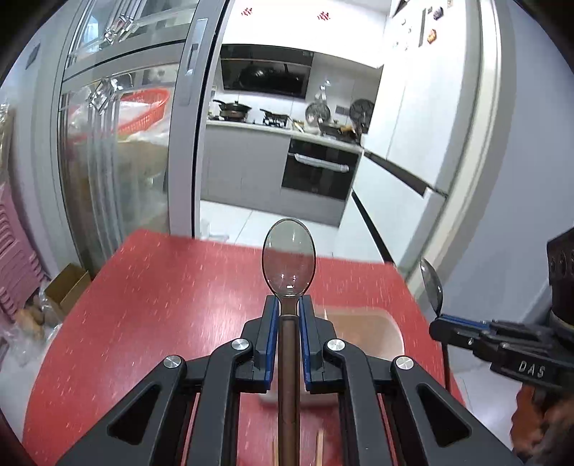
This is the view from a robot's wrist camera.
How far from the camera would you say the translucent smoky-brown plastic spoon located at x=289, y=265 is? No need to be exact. The translucent smoky-brown plastic spoon located at x=289, y=265 sits about 13 centimetres away.
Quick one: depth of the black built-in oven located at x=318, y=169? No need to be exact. The camera is 178 centimetres from the black built-in oven located at x=318, y=169.
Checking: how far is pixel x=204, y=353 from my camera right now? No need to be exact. Depth: 29 centimetres.
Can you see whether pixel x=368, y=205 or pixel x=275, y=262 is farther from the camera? The farther one is pixel x=368, y=205.
